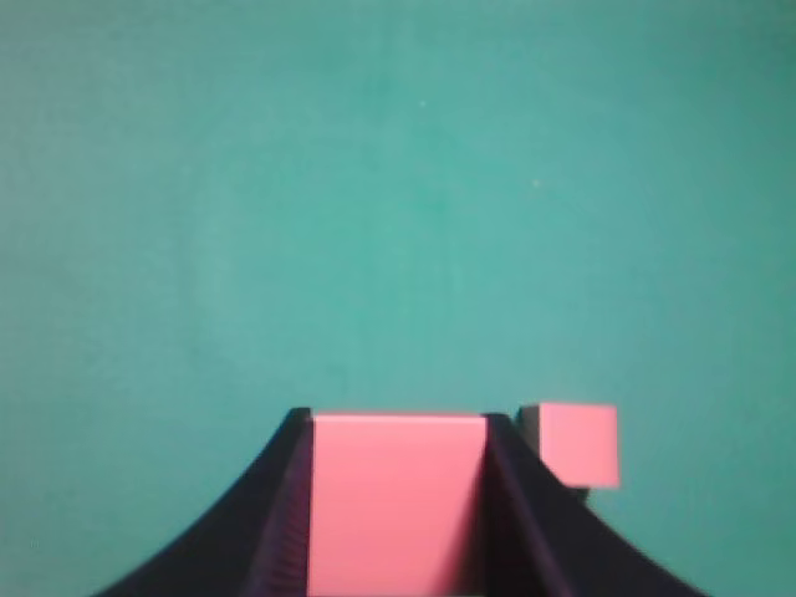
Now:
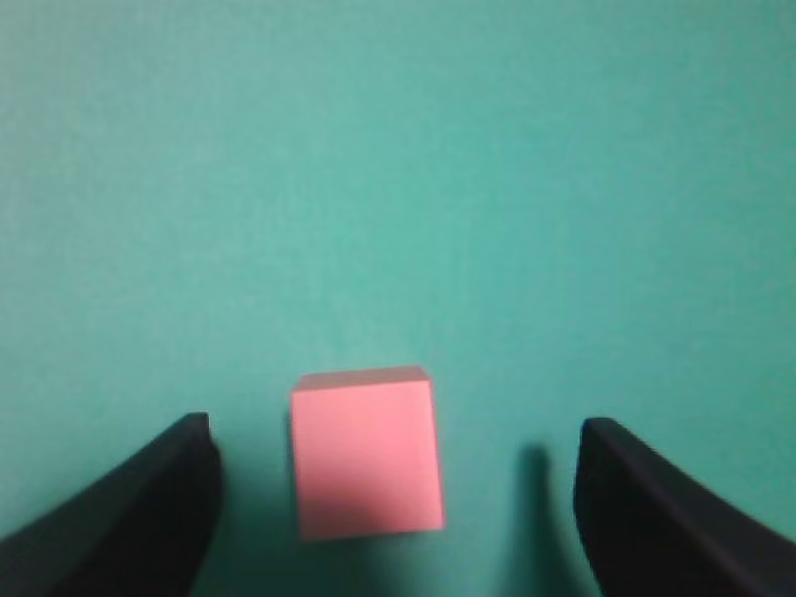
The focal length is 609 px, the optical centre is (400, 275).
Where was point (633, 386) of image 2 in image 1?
[715, 400]
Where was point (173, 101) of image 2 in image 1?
[464, 220]
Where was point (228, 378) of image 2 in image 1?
[486, 368]
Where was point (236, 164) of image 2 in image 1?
[495, 255]
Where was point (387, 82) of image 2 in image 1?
[577, 220]
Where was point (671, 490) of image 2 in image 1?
on the gripper
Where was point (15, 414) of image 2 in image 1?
[373, 374]
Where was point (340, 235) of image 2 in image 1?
[549, 298]
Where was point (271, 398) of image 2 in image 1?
[509, 382]
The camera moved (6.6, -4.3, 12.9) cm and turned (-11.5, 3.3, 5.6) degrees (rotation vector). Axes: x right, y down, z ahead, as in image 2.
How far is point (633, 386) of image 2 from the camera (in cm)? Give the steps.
Same point in image 1: (715, 400)
Lens distortion: small
Corrected for the turn = (715, 400) rotated by (11.5, -3.3, -5.6) degrees = (672, 246)
Parallax in y = 246 - 386 = -140 px
Pixels from centre = 246 - 275 = -29 px
Depth = (focal length * move down - pixels from centre * move ahead) / parallax = (609 * (-4.3) - (-29) * 12.9) / (-140) = (-2618.7 - (-374.1)) / (-140) = -2244.6 / (-140) = 16.0 cm
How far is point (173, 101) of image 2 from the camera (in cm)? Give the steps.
Same point in image 1: (464, 220)
Lens distortion: small
Corrected for the turn = (464, 220) rotated by (11.5, -3.3, -5.6) degrees = (419, 89)
Parallax in x = 419 - 173 = 246 px
Pixels from centre = 419 - 400 = 19 px
Depth = (focal length * move right - pixels from centre * move ahead) / parallax = (609 * 6.6 - 19 * 12.9) / 246 = (4019.4 - 245.1) / 246 = 3774.3 / 246 = 15.3 cm
